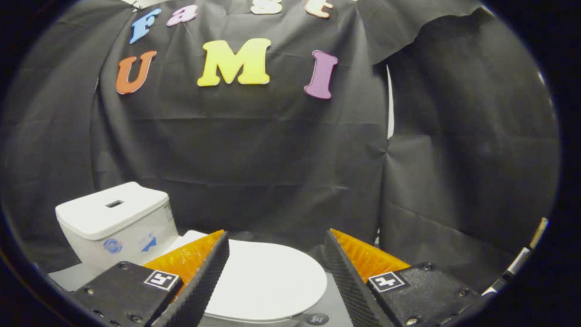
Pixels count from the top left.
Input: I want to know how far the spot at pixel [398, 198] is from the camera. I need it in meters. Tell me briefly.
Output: From the lens, the spot at pixel [398, 198] is about 0.807 m away.
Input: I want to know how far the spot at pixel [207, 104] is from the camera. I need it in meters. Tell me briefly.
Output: From the lens, the spot at pixel [207, 104] is about 0.902 m away.
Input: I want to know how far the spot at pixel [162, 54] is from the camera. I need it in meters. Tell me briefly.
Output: From the lens, the spot at pixel [162, 54] is about 0.772 m away.
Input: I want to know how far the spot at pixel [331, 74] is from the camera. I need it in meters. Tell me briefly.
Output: From the lens, the spot at pixel [331, 74] is about 0.923 m away.
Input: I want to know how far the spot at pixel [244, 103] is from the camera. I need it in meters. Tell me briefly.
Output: From the lens, the spot at pixel [244, 103] is about 0.923 m away.
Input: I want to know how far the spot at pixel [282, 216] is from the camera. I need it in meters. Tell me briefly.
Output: From the lens, the spot at pixel [282, 216] is about 1.177 m away.
